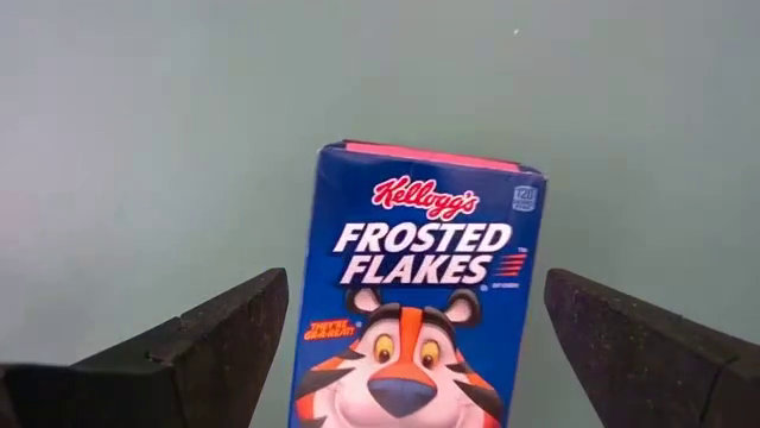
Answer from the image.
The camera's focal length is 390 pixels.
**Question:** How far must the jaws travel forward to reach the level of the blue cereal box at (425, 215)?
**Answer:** 0.4 in

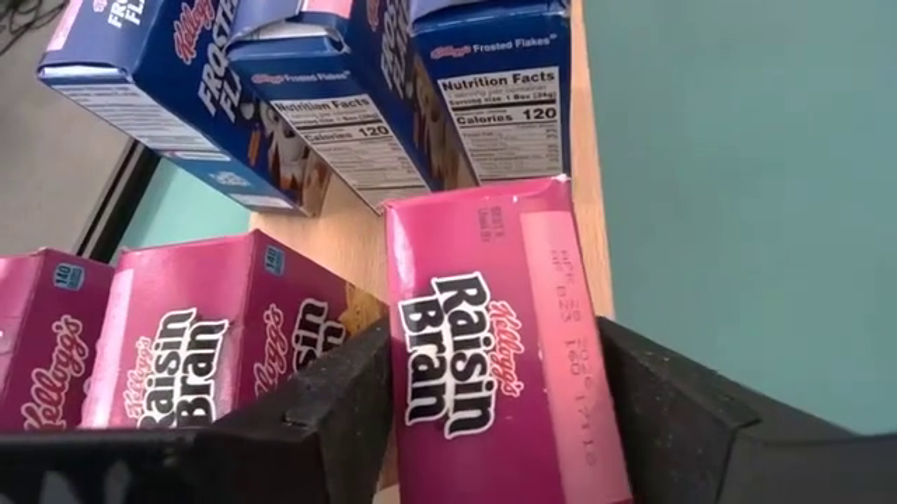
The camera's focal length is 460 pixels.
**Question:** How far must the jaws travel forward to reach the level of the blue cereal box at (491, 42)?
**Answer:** 1.5 in

